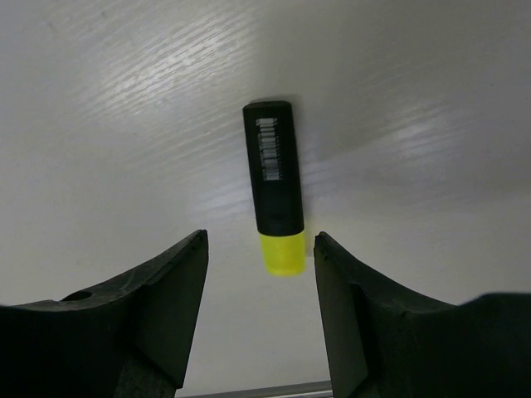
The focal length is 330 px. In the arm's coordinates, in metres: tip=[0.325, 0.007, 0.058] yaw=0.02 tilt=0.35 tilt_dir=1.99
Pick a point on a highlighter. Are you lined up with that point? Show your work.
Highlighter: at (268, 120)
Spot straight below the gripper: (270, 202)
Error right in the image ≈ -0.001 m
Error up in the image ≈ 0.045 m
Image right, in the arm's axes = (cos(yaw), sin(yaw)) = (cos(0.02), sin(0.02)) = (1.000, 0.020)
Image up, in the arm's axes = (-sin(yaw), cos(yaw)) = (-0.020, 1.000)
Move = error right · image right + error up · image up = -0.001 · (1.000, 0.020) + 0.045 · (-0.020, 1.000) = (-0.002, 0.045) m
Target = tip + move = (0.325, 0.007) + (-0.002, 0.045) = (0.323, 0.052) m
Distance to move = √((-0.002)² + 0.045²) = 0.045 m
Lined up (within 0.02 m)? 0.045 ≥ 0.02, so no
